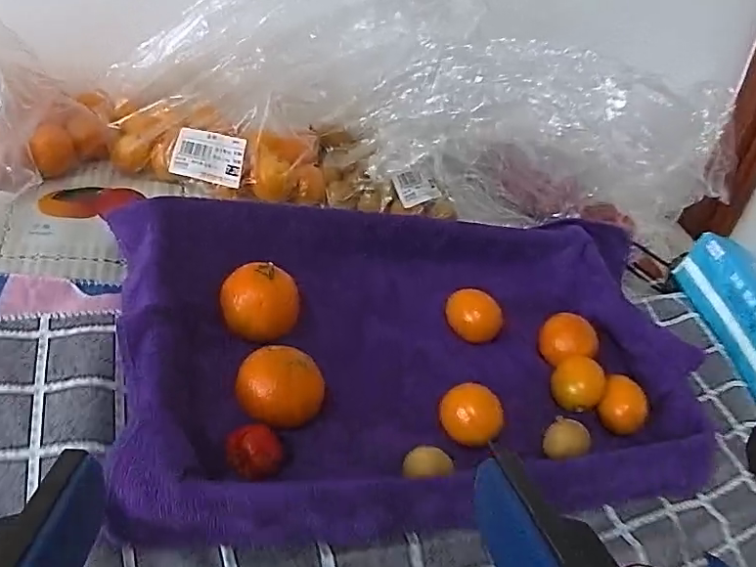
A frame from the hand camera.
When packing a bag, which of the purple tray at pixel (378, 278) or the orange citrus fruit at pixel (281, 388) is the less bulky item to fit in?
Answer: The orange citrus fruit
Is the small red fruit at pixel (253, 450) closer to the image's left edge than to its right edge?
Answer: Yes
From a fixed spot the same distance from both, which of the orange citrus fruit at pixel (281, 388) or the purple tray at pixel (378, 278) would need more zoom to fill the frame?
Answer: The orange citrus fruit
